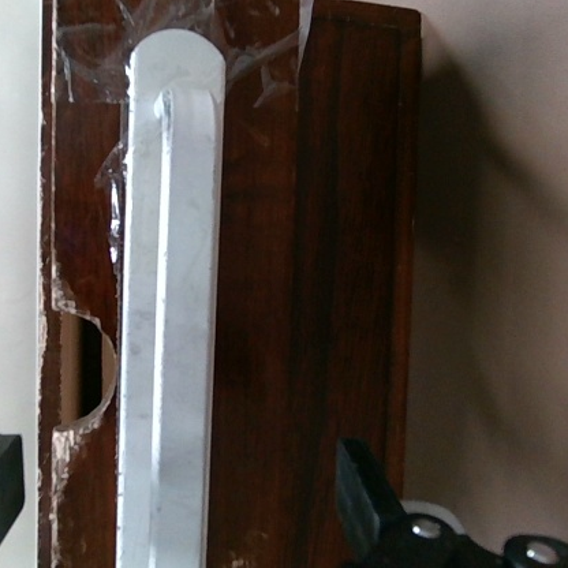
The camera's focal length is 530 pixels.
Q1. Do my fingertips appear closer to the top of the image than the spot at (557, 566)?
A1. Yes.

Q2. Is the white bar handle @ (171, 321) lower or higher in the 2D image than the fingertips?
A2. Higher.

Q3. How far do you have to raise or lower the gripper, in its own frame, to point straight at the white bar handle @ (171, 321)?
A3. 35 mm up.

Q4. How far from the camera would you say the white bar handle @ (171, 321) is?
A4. 145 mm.

